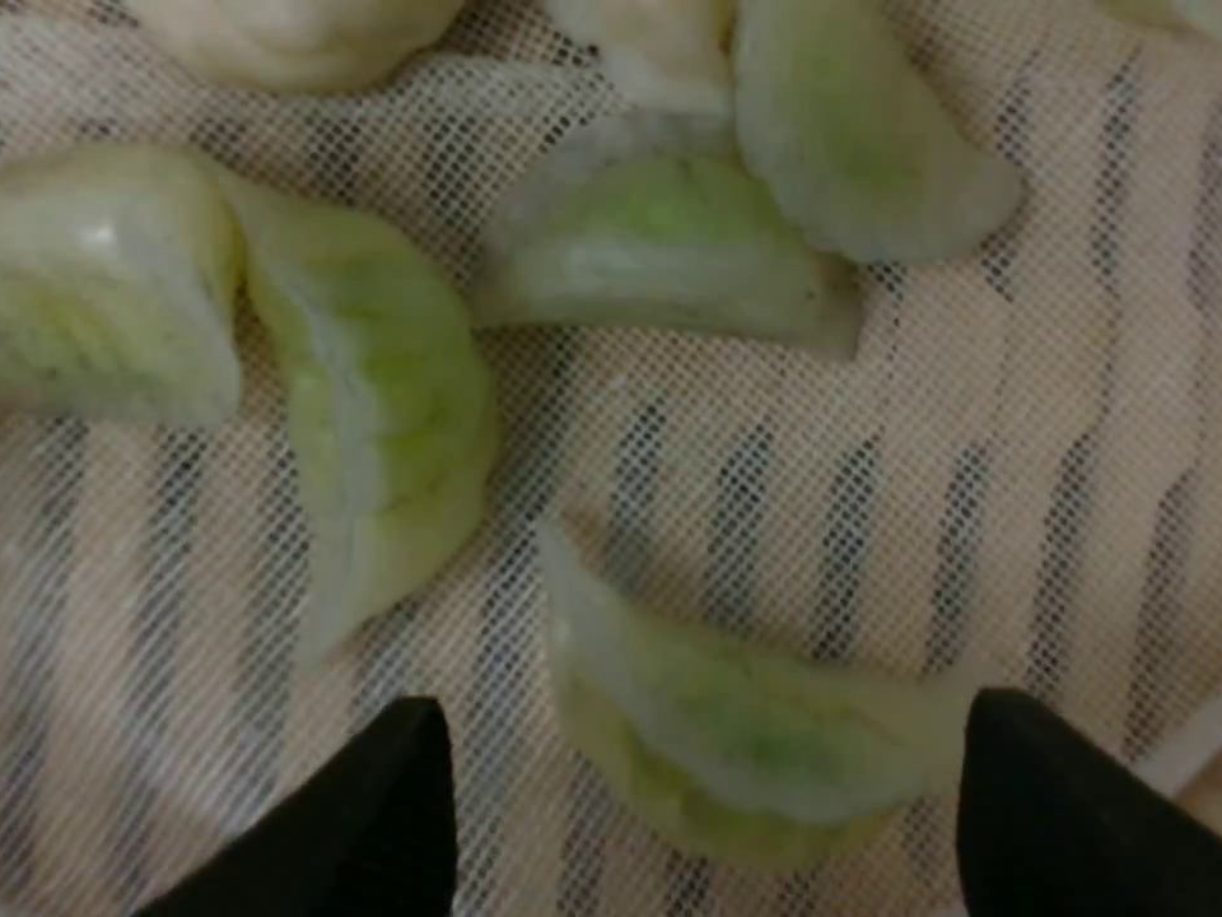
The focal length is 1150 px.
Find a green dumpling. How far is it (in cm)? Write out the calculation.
Position in the image: (738, 754)
Endpoints: (547, 657), (931, 795)
Apparent size = sqrt((931 - 547)^2 + (795 - 657)^2) = 408 px
True size: about 5.2 cm
Depth = focal length * true size / apparent size = 1150 * 5.2 / 408 = 14.7 cm
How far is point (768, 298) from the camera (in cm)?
13.2
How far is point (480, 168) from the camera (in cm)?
14.2
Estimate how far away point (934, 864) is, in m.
0.154
